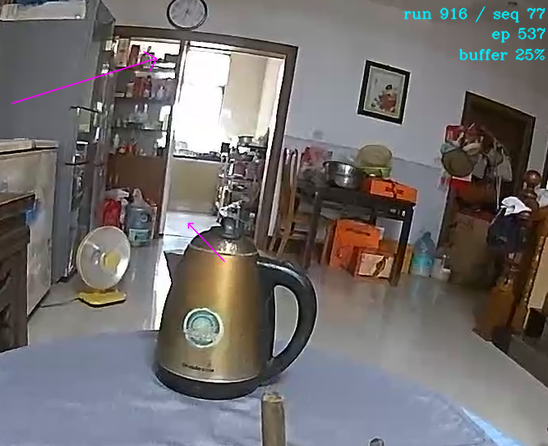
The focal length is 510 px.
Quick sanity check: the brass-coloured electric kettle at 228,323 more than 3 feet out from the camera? no
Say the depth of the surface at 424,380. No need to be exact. 8 feet
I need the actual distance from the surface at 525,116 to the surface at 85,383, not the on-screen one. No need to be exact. 19 feet
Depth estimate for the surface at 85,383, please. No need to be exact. 2 feet
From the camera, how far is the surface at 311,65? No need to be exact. 16 feet
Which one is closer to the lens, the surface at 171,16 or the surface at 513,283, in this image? the surface at 513,283
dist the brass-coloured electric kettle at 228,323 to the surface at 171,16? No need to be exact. 15 feet
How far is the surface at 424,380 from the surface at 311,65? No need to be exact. 11 feet
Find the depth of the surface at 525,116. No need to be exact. 17 feet
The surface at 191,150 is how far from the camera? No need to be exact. 17 feet
